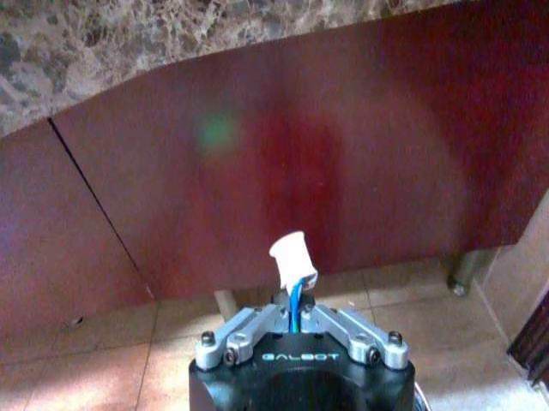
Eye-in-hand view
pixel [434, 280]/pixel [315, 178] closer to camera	pixel [315, 178]
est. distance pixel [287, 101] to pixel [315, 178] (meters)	0.111
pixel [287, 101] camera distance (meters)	0.376
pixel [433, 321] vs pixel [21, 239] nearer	pixel [21, 239]
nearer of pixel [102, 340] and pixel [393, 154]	pixel [393, 154]
